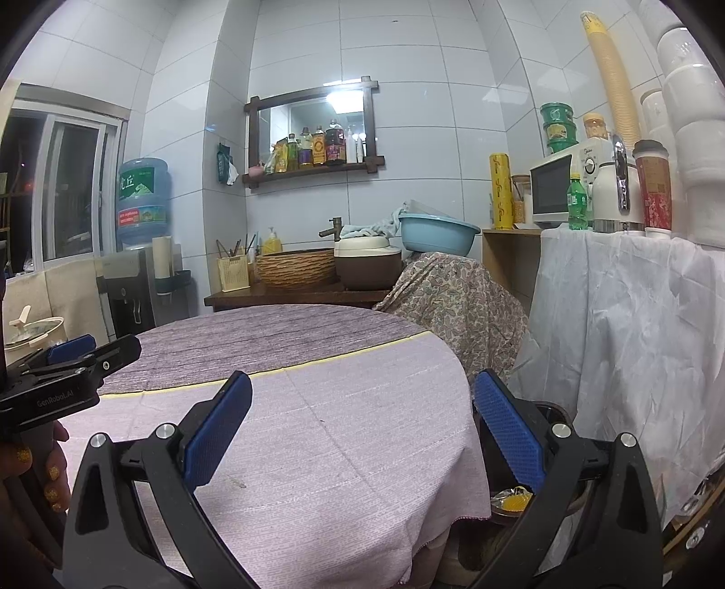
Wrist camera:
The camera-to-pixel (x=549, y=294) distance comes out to six hundred forty-three millimetres.
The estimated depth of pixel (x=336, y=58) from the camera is one thousand one hundred ninety millimetres.
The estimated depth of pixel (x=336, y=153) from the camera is one thousand two hundred twenty-three millimetres.
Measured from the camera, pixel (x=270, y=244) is one thousand three hundred eighty-nine millimetres away.
